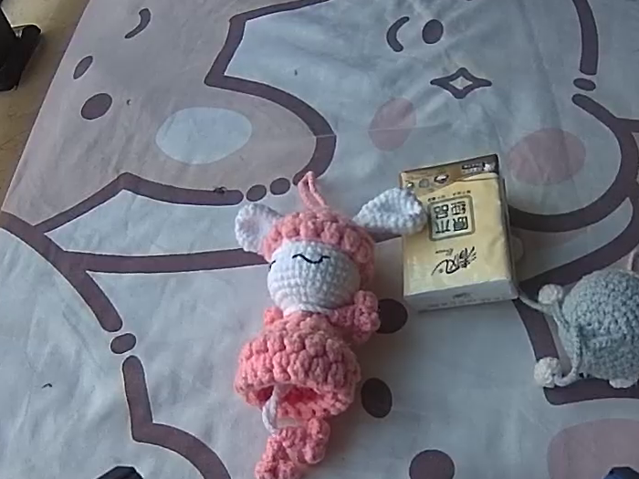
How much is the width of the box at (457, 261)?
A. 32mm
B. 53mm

B.

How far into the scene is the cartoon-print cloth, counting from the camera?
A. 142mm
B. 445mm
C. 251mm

B.

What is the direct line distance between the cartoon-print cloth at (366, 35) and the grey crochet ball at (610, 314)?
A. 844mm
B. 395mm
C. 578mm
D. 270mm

D.

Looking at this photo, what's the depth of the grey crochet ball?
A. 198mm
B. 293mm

B.

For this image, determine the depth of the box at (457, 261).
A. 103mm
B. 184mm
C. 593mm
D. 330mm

D.

